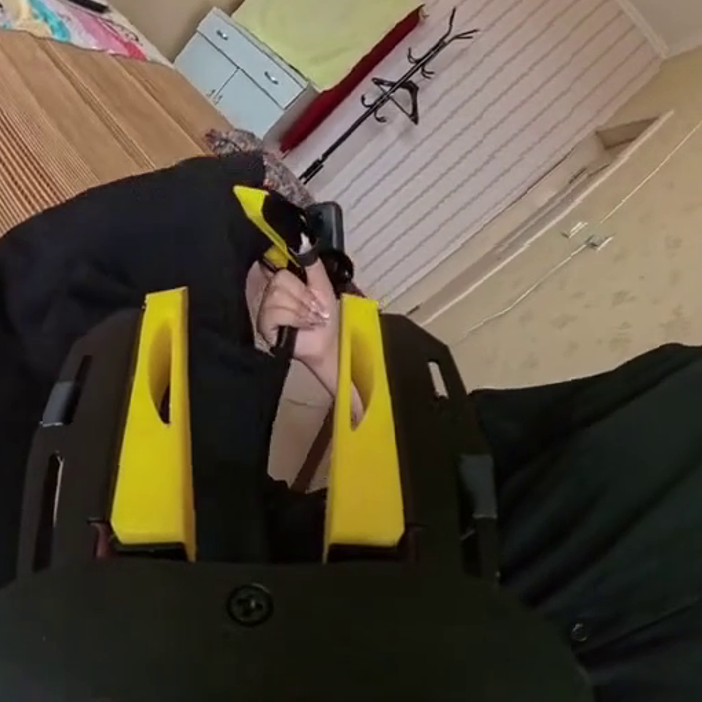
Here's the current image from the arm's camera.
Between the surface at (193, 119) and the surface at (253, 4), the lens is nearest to the surface at (193, 119).
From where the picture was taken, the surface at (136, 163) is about 25.7 inches away.
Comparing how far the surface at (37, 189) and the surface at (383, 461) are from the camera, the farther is the surface at (37, 189).
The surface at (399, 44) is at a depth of 81.8 inches.
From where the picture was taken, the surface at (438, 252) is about 108.5 inches away.
